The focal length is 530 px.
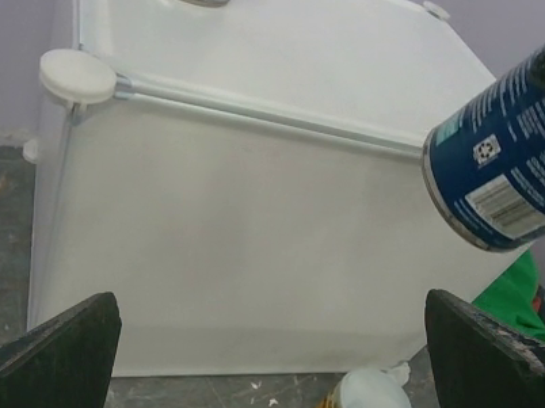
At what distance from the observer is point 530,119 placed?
0.23 m

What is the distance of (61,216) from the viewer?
321 millimetres

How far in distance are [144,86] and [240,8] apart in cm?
17.0

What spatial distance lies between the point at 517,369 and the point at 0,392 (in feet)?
0.28

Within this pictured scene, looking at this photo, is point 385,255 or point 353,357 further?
point 353,357

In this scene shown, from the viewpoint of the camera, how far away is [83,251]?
34.7cm

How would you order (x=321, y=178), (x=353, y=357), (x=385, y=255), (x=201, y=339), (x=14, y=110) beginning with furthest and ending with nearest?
(x=14, y=110)
(x=353, y=357)
(x=201, y=339)
(x=385, y=255)
(x=321, y=178)

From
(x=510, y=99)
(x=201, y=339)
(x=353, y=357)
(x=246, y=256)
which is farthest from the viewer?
(x=353, y=357)

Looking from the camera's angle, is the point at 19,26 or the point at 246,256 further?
the point at 19,26

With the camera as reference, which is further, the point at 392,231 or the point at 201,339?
the point at 201,339

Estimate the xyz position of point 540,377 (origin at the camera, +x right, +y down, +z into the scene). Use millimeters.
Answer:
(44, 28, 84)

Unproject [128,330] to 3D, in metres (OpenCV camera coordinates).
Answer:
(-0.117, 0.103, 0.426)

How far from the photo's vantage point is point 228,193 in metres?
0.34

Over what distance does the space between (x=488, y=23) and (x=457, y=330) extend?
72.2cm

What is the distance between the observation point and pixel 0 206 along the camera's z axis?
573mm

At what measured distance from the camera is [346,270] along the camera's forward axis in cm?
43.8

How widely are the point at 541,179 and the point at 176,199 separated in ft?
0.68

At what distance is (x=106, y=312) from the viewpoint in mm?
136

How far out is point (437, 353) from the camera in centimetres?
13.4

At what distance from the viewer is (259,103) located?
12.46 inches

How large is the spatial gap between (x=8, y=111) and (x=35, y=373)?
2.019ft

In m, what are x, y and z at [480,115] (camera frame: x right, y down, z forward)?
(0.103, -0.043, 0.264)

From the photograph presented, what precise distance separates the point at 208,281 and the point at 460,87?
285mm
